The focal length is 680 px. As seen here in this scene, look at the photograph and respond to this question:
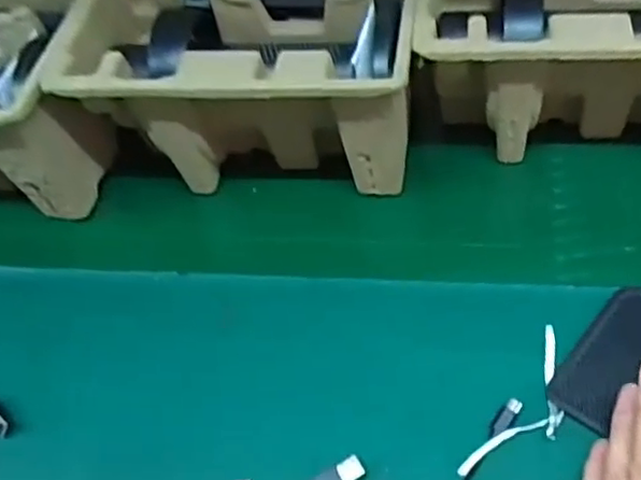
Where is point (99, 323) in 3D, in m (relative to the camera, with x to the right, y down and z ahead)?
(-0.136, 0.054, 0.451)

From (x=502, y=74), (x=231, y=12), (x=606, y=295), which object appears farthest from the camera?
(x=231, y=12)

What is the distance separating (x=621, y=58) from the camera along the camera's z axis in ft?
1.33

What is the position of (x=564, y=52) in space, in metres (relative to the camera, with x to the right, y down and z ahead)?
(0.148, -0.114, 0.411)

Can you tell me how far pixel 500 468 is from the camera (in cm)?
34.9

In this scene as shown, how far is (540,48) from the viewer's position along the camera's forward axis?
416 millimetres

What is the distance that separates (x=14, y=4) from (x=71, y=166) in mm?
119

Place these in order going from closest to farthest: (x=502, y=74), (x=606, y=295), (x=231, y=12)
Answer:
(x=606, y=295)
(x=502, y=74)
(x=231, y=12)

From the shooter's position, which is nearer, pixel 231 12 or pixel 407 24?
pixel 407 24

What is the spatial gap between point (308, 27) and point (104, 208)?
0.664 ft

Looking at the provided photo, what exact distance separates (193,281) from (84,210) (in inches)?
4.67

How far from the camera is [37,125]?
477 mm

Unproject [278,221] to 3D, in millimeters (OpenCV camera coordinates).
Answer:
(-32, -14, 571)

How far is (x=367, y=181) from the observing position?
1.607ft

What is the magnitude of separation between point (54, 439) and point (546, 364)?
298mm

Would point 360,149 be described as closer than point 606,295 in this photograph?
No

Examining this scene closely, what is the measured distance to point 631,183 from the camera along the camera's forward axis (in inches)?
18.87

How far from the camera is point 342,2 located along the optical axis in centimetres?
48.6

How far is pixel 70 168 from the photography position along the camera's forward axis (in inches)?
20.24

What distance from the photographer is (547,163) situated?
1.631 feet

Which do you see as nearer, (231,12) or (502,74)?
(502,74)

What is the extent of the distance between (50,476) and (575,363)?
31.9cm

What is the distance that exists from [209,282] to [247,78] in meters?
0.13
